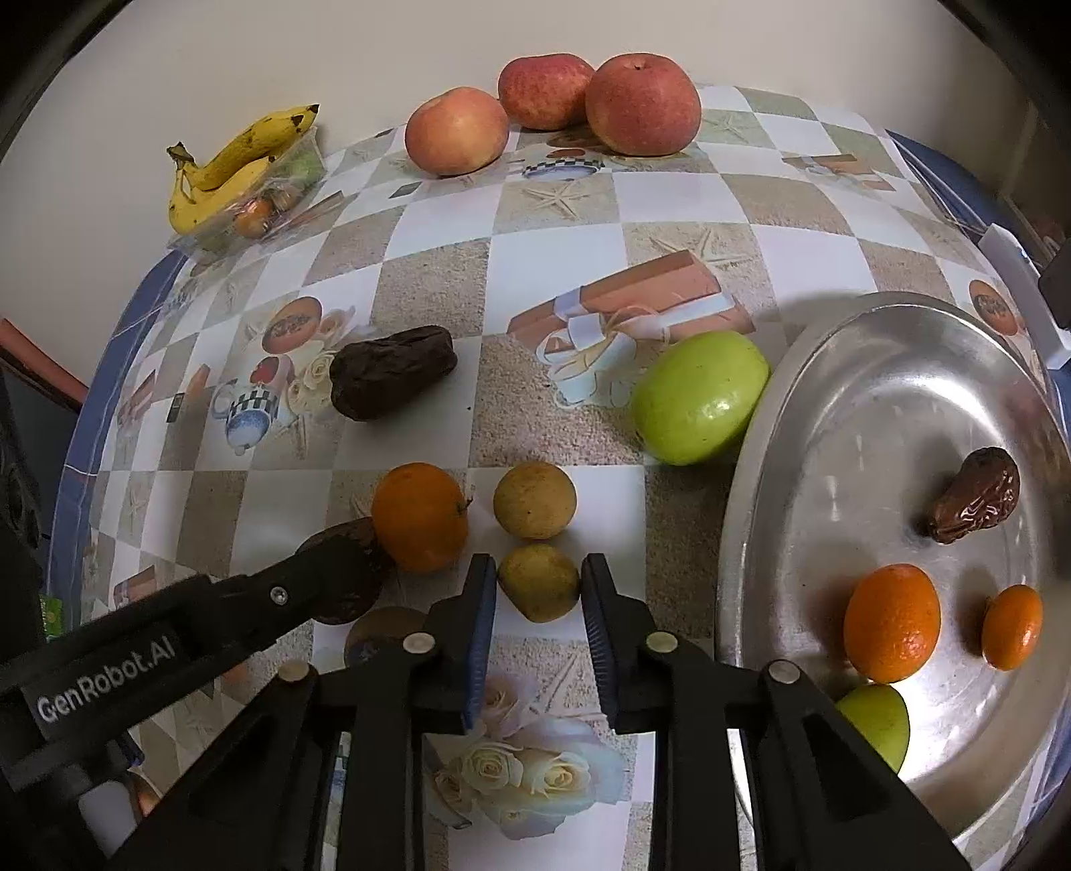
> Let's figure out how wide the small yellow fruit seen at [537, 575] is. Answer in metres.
0.022 metres
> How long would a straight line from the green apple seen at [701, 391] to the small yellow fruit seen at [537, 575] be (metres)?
0.073 metres
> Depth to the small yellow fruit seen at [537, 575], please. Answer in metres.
0.119 metres
